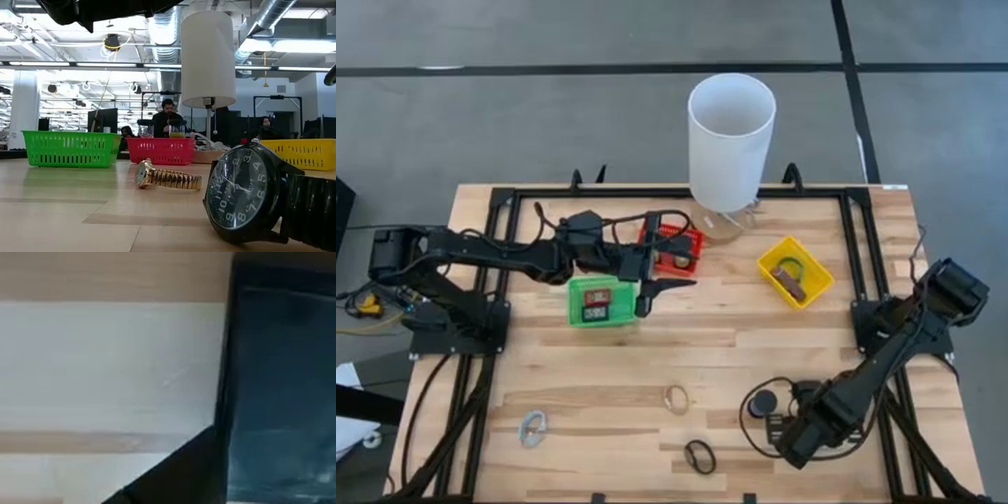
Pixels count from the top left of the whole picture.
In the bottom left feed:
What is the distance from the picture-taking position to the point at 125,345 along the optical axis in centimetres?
12.1

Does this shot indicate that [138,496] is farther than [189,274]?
No

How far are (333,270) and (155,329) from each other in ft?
0.144

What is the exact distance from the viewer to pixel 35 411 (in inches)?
5.34

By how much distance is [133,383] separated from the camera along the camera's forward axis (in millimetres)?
127

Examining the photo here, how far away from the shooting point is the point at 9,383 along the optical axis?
0.431 ft

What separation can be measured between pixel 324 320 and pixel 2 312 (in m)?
0.070

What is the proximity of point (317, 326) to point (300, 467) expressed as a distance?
1.38 inches

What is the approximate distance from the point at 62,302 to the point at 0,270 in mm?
14

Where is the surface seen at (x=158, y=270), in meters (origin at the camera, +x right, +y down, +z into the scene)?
(-0.002, -0.023, 0.110)

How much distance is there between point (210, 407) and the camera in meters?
0.128

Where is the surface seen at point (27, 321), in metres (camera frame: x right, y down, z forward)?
(-0.030, -0.013, 0.121)

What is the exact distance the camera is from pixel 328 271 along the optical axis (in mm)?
90

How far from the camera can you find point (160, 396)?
0.128 m

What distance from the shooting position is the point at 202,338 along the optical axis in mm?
118

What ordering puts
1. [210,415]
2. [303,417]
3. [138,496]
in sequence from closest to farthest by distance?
[138,496]
[303,417]
[210,415]

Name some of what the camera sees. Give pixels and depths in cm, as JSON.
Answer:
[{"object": "small dark rectangular box", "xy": [311, 367], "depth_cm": 10.0}]

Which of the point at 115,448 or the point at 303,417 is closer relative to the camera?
the point at 303,417
